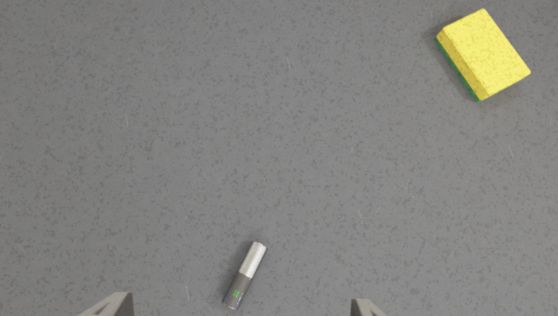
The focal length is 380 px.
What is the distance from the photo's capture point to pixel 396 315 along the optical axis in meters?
0.386

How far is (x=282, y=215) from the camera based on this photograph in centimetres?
40.4

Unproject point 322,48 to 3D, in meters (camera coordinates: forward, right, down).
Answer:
(0.456, 0.052, -0.132)

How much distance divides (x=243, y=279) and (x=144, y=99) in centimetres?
22.5

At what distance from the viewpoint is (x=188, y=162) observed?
411mm

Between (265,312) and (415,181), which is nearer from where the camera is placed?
(265,312)

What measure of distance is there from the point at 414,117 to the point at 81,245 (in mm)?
385

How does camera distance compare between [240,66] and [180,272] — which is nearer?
[180,272]

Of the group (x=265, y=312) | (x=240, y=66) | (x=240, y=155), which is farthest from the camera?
(x=240, y=66)

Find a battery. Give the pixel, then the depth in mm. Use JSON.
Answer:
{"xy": [245, 275], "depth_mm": 368}

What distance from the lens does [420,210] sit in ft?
1.361

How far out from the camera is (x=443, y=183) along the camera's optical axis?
424mm

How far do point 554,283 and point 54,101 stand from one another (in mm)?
573

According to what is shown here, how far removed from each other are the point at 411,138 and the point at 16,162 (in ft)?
1.410

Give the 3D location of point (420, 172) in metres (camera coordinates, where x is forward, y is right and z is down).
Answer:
(0.426, 0.157, 0.016)

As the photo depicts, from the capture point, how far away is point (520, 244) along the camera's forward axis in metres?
0.413

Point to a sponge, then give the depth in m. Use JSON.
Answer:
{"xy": [480, 55], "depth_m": 0.437}

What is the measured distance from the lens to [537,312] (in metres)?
0.396

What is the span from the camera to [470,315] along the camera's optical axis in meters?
0.391
